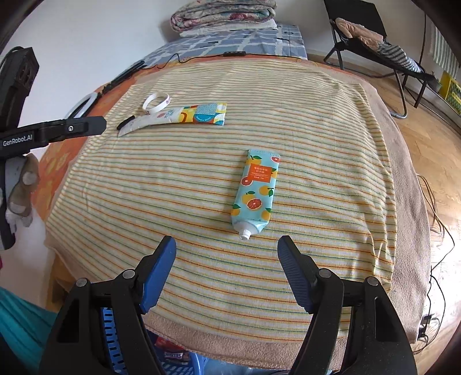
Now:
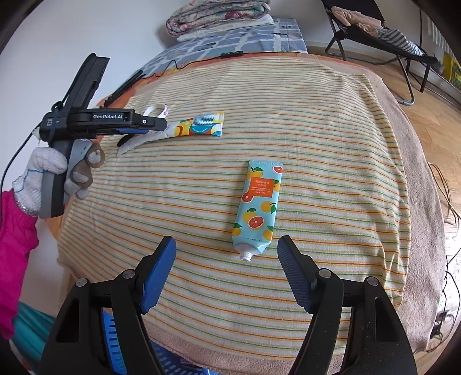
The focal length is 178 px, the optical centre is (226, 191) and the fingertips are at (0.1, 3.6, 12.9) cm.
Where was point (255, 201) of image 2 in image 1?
[254, 185]
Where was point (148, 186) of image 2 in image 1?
[146, 168]
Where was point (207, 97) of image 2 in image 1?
[210, 90]
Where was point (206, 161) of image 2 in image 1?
[206, 147]
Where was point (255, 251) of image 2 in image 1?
[254, 230]
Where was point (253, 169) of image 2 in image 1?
[252, 157]
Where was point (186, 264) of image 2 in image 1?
[183, 244]
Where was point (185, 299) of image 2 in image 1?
[180, 279]
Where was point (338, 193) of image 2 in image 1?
[329, 185]
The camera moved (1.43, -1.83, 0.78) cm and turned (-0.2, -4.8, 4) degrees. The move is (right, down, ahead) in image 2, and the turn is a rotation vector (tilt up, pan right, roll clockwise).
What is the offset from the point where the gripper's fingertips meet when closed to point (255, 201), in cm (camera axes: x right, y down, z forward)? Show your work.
Same point in image 1: (254, 185)
Lens distortion: small
Corrected for the turn = (254, 185) rotated by (0.2, 4.8, -4) degrees = (269, 182)
Shift in y = 182 − 201 = -19 px
Pixels from centre = 182 − 191 = -9 px
Depth = (focal length × move down − pixels from centre × move ahead) / shift = (178 × (-1.83) − (-9) × 0.78) / (-19) = (-325.74 − (-7.02)) / (-19) = -318.72 / (-19) = 16.8 cm
Right of the camera = (x − centre x) × depth / focal length = (255 − 226) × 16.8 / 178 = 2.7 cm
Down from the camera = (y − centre y) × depth / focal length = (201 − 191) × 16.8 / 178 = 0.9 cm
From the fingertips = (right, down, depth) − fingertips = (2.7, 0.9, 16.8) − (0.1, 3.6, 12.9) = (2.6, -2.7, 3.9) cm
Would the fingertips close on that exact spot? no
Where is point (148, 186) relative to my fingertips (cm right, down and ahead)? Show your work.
Same point in image 1: (146, 168)
Lens distortion: small
Corrected for the turn = (146, 168) rotated by (0.2, 4.8, -4) degrees = (162, 173)
Shift in x = 162 − 148 = 14 px
Pixels from centre = 162 − 226 = -64 px
Depth = (focal length × move right − pixels from centre × move ahead) / shift = (178 × 1.43 − (-64) × 0.78) / 14 = (254.54 − (-49.92)) / 14 = 304.46 / 14 = 21.7 cm
Right of the camera ≈ -10.3 cm
Down from the camera ≈ -0.6 cm
From the fingertips = (right, down, depth) − fingertips = (-10.3, -0.6, 21.7) − (0.1, 3.6, 12.9) = (-10.4, -4.2, 8.8) cm
Would the fingertips close on that exact spot? no
